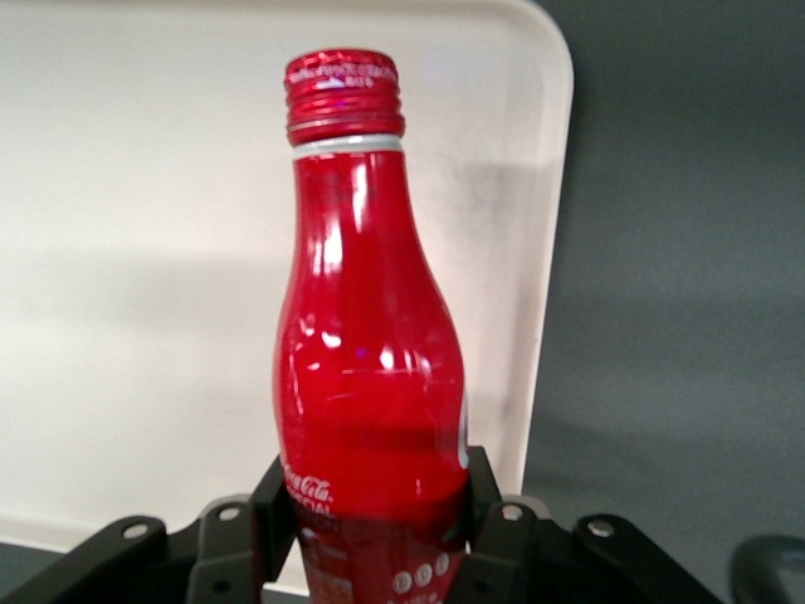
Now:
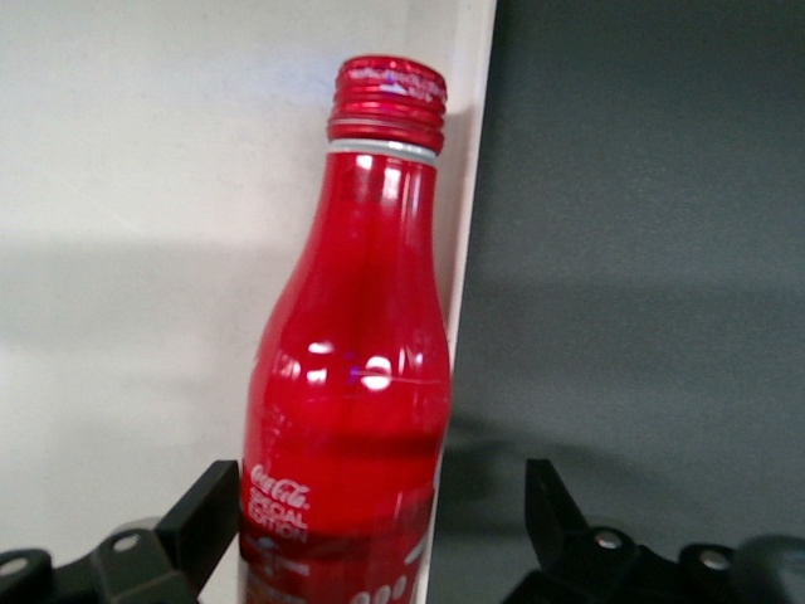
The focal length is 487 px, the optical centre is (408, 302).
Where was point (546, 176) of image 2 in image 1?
[607, 213]
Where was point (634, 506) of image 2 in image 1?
[682, 474]
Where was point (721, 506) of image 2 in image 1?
[759, 478]
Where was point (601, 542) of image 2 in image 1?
on the gripper
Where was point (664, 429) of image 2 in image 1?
[707, 413]
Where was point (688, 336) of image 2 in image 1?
[727, 338]
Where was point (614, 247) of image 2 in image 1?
[663, 267]
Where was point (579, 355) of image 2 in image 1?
[634, 352]
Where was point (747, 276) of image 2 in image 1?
[779, 289]
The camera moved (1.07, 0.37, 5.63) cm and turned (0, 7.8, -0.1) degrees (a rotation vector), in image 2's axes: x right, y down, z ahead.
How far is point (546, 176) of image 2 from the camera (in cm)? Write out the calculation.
Same point in image 1: (607, 213)
Lens distortion: small
With the camera's turn undone = (607, 213) rotated by (0, -7.8, 0.1) degrees = (533, 217)
Shift in y = 217 - 176 = 41 px
Pixels from centre = 217 - 302 = -85 px
Depth = (focal length * move down - pixels from centre * move ahead) / shift = (487 * 0.37 - (-85) * 5.63) / 41 = (180.19 - (-478.55)) / 41 = 658.74 / 41 = 16.1 cm
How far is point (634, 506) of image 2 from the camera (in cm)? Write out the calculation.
Same point in image 1: (682, 474)
Lens distortion: small
With the camera's turn undone = (682, 474) rotated by (0, -7.8, 0.1) degrees = (600, 464)
Shift in y = 464 - 506 = -42 px
Pixels from centre = 464 - 302 = 162 px
Depth = (focal length * move down - pixels from centre * move ahead) / shift = (487 * 0.37 - 162 * 5.63) / (-42) = (180.19 - 912.06) / (-42) = -731.87 / (-42) = 17.4 cm
